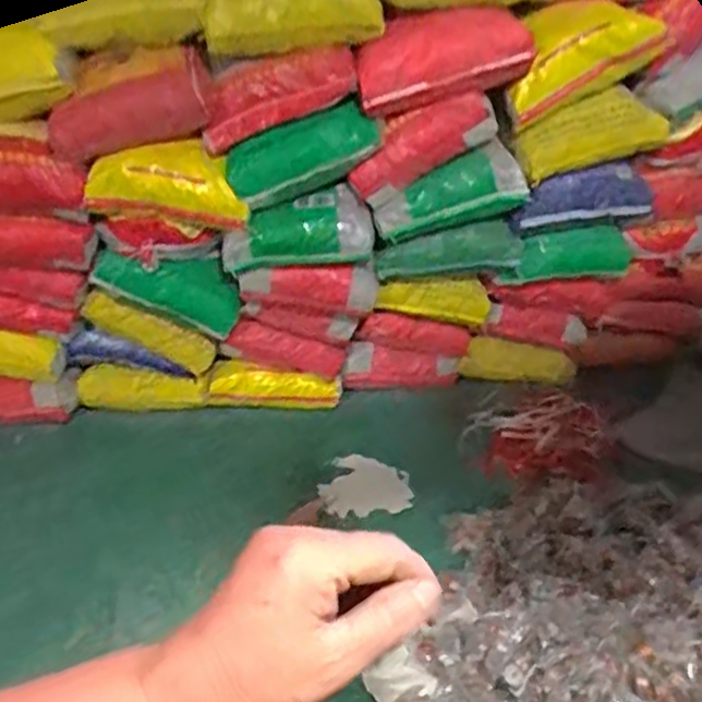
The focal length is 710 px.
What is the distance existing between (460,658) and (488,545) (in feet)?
0.937

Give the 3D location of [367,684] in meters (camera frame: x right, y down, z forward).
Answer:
(0.032, 0.635, 1.354)

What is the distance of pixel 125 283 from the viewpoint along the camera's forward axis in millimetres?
1874

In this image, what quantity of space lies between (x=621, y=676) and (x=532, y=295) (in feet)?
3.370

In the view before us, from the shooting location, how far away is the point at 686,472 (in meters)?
1.789

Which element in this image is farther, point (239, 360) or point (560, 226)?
point (239, 360)

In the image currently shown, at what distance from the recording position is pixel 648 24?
1561 mm

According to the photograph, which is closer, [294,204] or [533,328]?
[294,204]

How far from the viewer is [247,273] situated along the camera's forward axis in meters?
1.770

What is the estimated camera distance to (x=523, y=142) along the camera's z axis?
1.673 meters

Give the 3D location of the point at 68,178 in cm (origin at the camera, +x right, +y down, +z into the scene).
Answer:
(-80.0, -48.8, 200.9)

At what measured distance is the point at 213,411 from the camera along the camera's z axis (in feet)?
7.138

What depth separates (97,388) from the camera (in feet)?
6.961

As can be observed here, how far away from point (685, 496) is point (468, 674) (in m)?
0.764

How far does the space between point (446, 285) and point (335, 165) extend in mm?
460

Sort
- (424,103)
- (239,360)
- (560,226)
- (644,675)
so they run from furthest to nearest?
(239,360) > (560,226) > (424,103) > (644,675)

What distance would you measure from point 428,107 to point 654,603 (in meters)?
1.132

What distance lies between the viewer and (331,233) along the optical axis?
172.9 cm

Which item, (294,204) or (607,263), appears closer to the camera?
(294,204)

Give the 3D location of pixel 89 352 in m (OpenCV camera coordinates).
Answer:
(-0.753, 0.005, 2.050)

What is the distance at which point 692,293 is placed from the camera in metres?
2.028

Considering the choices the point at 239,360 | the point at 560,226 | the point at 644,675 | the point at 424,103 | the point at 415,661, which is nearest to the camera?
the point at 644,675

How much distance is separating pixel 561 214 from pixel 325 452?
106.5cm
